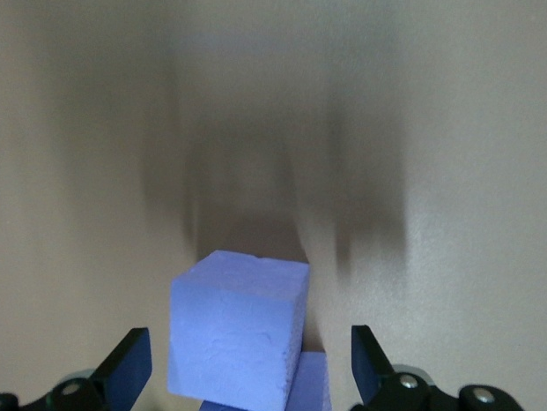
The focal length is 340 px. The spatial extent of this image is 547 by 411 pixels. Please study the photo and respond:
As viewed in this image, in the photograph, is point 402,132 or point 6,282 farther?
point 6,282

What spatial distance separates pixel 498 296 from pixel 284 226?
0.12 meters

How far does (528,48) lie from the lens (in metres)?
0.17

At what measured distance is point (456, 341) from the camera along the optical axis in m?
0.19

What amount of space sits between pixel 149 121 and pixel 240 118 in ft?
0.20

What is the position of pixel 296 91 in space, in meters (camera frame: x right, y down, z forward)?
(0.013, -0.064, 0.191)

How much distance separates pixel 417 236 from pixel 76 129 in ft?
0.73

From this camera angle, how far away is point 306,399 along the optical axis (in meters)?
0.17

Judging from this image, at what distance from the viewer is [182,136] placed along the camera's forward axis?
0.21 m

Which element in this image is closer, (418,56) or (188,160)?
(418,56)

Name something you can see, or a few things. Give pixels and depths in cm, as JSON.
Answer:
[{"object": "purple block", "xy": [239, 341], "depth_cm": 14.8}]

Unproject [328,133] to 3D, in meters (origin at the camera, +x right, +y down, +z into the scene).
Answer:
(0.030, -0.040, 0.190)

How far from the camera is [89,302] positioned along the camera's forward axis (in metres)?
0.24

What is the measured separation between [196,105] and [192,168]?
3.8 cm

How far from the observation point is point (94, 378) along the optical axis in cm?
11.2

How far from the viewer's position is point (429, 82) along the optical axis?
0.18m

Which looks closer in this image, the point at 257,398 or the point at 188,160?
the point at 257,398

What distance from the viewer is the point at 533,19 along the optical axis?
163 millimetres
